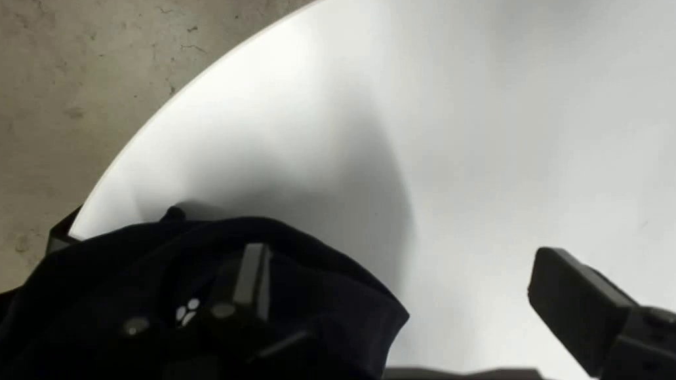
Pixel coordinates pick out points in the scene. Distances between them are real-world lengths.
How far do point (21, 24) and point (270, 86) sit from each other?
1.18m

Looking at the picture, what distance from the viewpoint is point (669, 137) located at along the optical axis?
292 millimetres

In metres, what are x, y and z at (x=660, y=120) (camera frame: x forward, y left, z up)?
(0.289, -0.183, 0.039)

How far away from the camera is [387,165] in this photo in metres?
0.31

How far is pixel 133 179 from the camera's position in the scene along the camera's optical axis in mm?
317

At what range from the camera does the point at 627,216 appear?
12.21 inches

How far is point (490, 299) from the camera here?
0.34 m

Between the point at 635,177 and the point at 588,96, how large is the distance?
59 mm

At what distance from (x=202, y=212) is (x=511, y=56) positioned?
0.21 metres

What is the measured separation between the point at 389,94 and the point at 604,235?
16.5 cm

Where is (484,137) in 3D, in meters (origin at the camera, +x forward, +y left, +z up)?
(0.301, -0.088, 0.032)

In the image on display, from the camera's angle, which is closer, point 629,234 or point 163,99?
point 629,234

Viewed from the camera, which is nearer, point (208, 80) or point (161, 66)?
point (208, 80)

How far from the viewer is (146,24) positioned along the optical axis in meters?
1.13

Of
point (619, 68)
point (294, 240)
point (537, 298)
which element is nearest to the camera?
point (537, 298)

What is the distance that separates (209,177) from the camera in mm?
314

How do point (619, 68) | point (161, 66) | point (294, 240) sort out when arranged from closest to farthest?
point (294, 240)
point (619, 68)
point (161, 66)

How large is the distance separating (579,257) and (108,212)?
319mm

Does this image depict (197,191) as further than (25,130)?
No

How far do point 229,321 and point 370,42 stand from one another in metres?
0.21

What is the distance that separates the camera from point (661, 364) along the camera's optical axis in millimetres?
95

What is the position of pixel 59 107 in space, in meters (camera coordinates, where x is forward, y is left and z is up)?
(1.222, 0.728, 0.216)

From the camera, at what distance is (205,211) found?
1.055 ft
